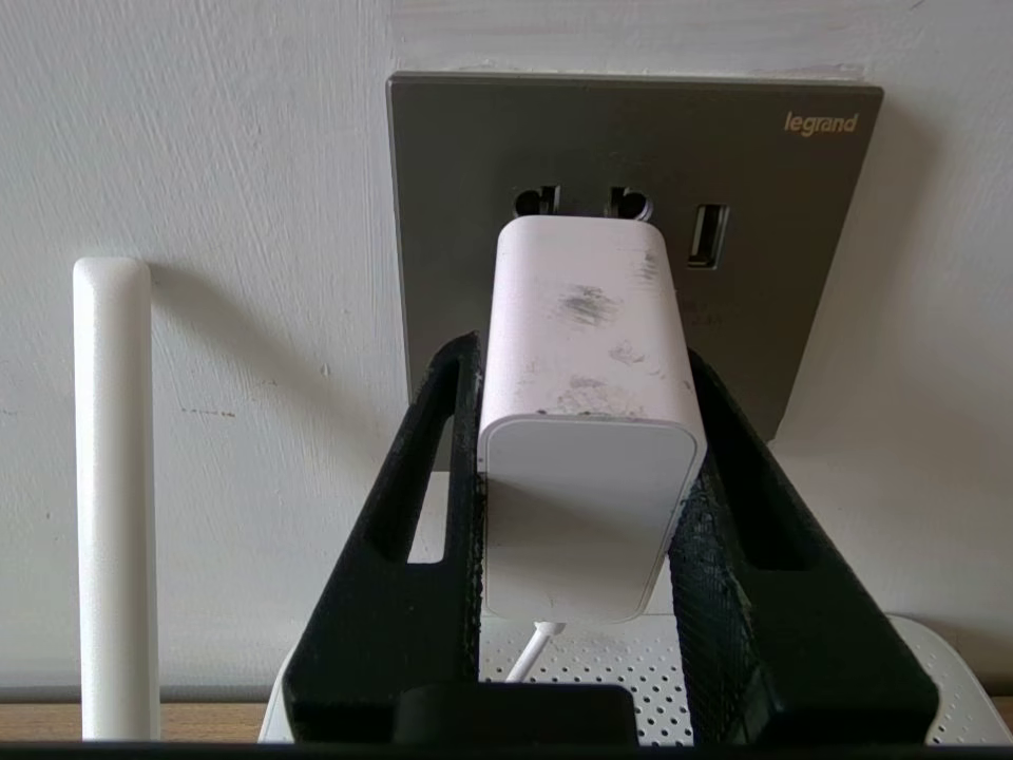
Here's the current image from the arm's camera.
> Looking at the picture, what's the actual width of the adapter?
1.2 inches or so.
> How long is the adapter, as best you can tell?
Somewhere around 2.8 inches.
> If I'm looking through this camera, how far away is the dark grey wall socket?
Roughly 5.5 inches.
